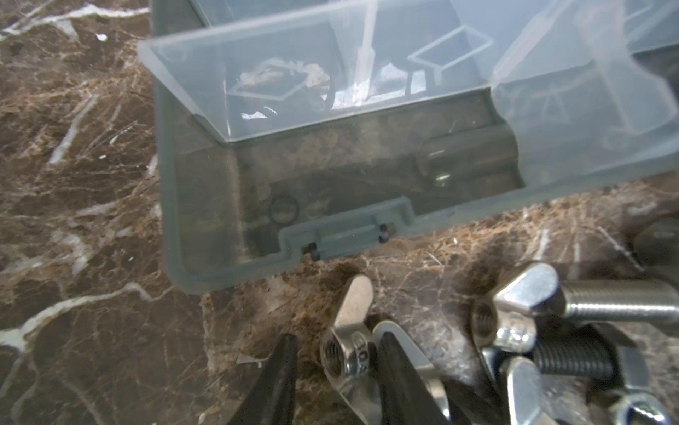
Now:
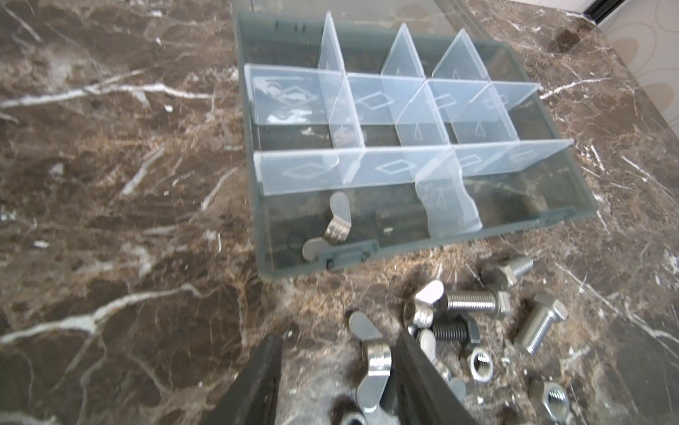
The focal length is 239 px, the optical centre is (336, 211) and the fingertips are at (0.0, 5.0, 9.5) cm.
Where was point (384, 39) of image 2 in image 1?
out of view
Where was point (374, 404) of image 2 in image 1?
out of view
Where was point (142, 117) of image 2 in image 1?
[70, 56]
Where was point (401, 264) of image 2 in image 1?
[467, 235]
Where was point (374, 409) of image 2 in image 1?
out of view
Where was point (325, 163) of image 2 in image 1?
[300, 52]
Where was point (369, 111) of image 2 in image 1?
out of view
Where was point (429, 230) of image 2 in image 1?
[521, 172]
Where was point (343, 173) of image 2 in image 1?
[347, 78]
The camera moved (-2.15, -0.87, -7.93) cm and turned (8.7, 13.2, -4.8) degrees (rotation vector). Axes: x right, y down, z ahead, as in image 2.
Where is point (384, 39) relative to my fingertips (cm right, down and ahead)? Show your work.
In image 1: out of view, so can't triangulate
Depth by eye ≈ 22.9 cm
Right of the camera ≈ 4.6 cm
Down from the camera ≈ -15.5 cm
From the fingertips = (right, down, depth) − fingertips = (4.6, -15.5, 22.9) − (0.0, 5.0, 9.5) = (4.6, -20.5, 13.4) cm
Is that point where the fingertips would close? no
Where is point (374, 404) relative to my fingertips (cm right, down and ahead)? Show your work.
In image 1: out of view, so can't triangulate
Depth by eye ≈ 15.2 cm
Right of the camera ≈ 2.4 cm
Down from the camera ≈ 11.6 cm
From the fingertips = (right, down, depth) − fingertips = (2.4, 11.6, 15.2) − (0.0, 5.0, 9.5) = (2.4, 6.6, 5.7) cm
Is that point where the fingertips would close? no
